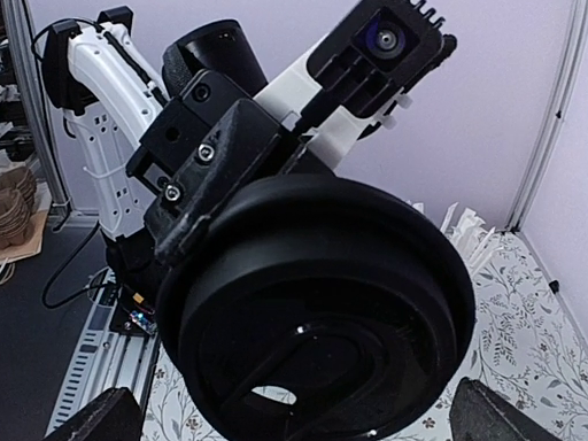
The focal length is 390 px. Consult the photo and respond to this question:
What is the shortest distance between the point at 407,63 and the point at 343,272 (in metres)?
0.097

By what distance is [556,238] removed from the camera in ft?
2.196

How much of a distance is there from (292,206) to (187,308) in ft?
0.110

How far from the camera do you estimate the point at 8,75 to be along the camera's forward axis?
70.5 cm

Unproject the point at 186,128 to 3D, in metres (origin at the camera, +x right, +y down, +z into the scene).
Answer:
(-0.046, -0.040, 0.161)

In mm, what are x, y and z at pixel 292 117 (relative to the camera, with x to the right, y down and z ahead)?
(-1, -46, 170)

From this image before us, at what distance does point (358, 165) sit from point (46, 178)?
0.650 m

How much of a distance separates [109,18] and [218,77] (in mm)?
289

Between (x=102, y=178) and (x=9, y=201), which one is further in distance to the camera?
(x=9, y=201)

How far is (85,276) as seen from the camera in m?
0.643

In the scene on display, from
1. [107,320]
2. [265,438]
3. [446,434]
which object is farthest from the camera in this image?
[107,320]

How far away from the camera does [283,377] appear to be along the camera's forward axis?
0.094m

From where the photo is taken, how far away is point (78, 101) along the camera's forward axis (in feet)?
1.253

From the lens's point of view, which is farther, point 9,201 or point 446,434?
point 9,201

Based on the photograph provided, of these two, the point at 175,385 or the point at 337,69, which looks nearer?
the point at 337,69

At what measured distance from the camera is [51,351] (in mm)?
509

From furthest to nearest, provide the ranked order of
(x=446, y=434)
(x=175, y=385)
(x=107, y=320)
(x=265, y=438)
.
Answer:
1. (x=107, y=320)
2. (x=175, y=385)
3. (x=446, y=434)
4. (x=265, y=438)

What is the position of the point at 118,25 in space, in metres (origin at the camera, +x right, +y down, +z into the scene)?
(-0.180, -0.200, 0.340)

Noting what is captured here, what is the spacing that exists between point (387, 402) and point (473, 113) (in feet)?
2.318

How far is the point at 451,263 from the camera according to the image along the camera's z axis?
0.088 m

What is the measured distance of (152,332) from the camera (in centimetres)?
55.2

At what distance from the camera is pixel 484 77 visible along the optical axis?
2.060 ft

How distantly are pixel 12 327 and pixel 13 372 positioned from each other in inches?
3.81
